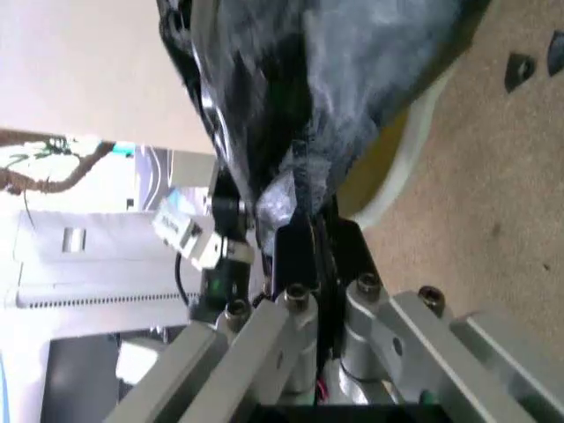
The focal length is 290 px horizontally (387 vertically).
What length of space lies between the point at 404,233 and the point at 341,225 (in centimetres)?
62.8

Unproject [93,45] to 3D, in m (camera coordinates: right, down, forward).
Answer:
(-0.317, -0.213, 0.483)

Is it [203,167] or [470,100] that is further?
[203,167]

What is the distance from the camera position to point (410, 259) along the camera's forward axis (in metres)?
0.66

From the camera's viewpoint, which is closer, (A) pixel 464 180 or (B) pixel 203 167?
(A) pixel 464 180

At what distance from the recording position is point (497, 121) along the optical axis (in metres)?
0.51

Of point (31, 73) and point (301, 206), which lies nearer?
point (301, 206)

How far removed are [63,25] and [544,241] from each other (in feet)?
2.62

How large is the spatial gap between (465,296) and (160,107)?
27.00 inches

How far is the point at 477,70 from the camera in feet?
1.77

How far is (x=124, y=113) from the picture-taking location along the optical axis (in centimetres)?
60.7

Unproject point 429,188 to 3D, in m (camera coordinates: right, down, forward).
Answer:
(0.334, -0.039, 0.624)

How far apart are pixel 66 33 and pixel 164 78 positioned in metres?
0.16

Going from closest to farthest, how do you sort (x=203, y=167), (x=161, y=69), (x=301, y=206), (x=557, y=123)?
1. (x=301, y=206)
2. (x=557, y=123)
3. (x=161, y=69)
4. (x=203, y=167)

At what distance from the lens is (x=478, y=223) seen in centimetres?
52.4

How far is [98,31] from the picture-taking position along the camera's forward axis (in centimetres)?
46.8

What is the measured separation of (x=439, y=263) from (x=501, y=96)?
26.0cm

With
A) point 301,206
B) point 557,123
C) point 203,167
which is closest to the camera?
point 301,206

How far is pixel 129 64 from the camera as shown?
0.53 m

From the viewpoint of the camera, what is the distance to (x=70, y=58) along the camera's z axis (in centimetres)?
49.2

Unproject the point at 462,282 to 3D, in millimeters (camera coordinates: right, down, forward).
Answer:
(358, 104, 547)

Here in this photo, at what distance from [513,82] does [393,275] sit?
380mm

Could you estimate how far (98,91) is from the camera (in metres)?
0.55
